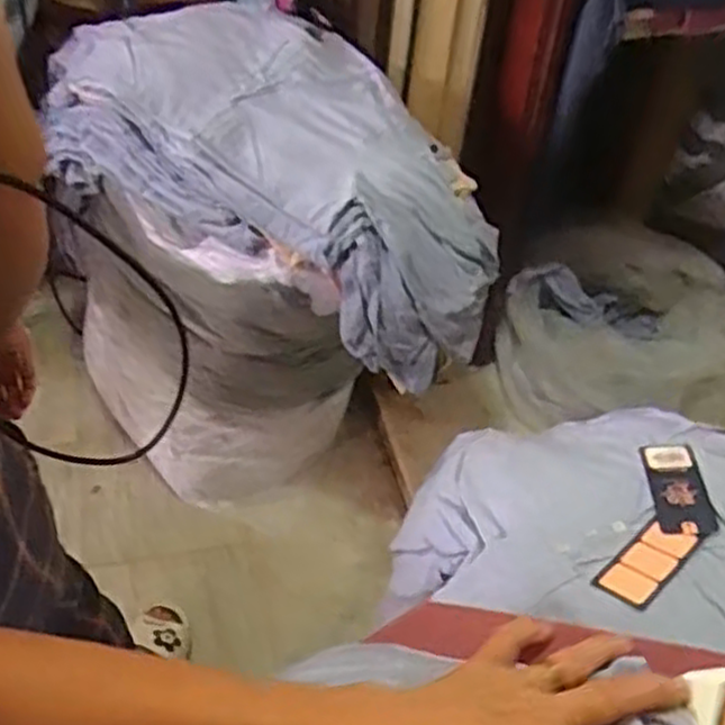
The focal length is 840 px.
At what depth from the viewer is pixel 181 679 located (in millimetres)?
375

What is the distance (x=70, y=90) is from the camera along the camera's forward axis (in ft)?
4.535

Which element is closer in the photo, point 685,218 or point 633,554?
point 633,554

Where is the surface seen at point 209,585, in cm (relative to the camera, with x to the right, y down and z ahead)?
(-29.1, 42.3, 156.4)

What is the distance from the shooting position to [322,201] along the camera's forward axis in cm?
123.2

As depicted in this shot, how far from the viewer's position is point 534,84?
1.506m

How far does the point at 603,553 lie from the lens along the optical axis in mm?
675

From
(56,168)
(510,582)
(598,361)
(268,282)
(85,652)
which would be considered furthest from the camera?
(598,361)

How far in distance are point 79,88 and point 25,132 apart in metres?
0.838

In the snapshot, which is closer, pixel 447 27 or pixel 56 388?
pixel 447 27

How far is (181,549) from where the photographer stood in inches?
62.05

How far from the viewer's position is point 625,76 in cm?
170.8

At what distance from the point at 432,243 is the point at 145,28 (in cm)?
61.2

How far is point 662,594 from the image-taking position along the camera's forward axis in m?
0.639

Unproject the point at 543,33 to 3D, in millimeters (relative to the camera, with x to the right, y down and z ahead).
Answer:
(293, -534, 1437)

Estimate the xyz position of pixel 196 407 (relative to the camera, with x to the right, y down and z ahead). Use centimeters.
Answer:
(-29.6, 8.0, 148.4)

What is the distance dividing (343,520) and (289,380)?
0.290 meters

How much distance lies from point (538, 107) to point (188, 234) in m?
0.667

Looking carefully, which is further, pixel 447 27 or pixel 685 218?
pixel 685 218

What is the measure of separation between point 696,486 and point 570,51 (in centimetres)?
94.4

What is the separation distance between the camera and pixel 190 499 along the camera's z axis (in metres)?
1.577

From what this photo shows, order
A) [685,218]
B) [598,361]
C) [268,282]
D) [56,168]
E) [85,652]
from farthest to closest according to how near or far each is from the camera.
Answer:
[685,218], [598,361], [56,168], [268,282], [85,652]

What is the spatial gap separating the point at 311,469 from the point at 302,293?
48.8cm
